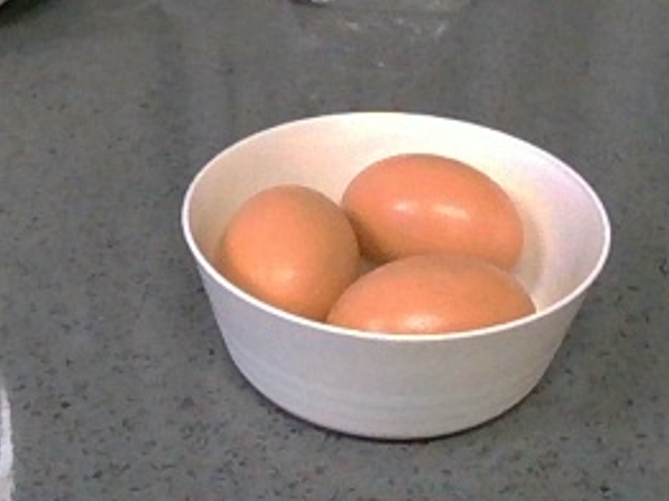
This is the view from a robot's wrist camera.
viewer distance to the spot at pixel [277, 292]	28 centimetres
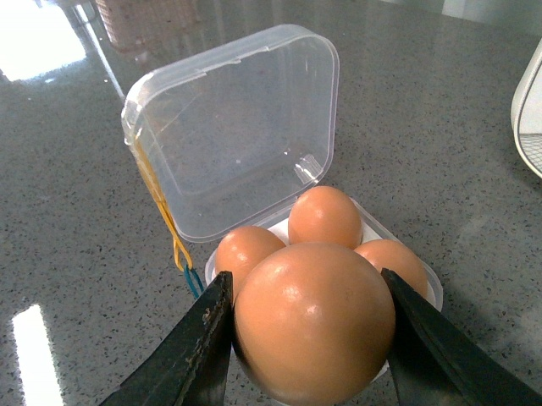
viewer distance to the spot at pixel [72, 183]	32 centimetres
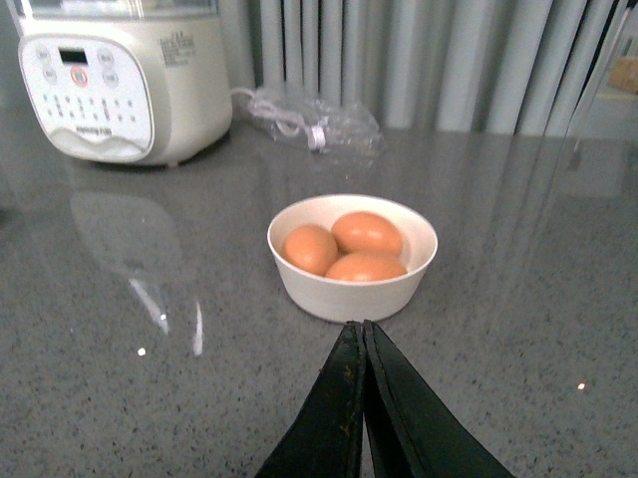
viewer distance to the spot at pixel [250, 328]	27 centimetres
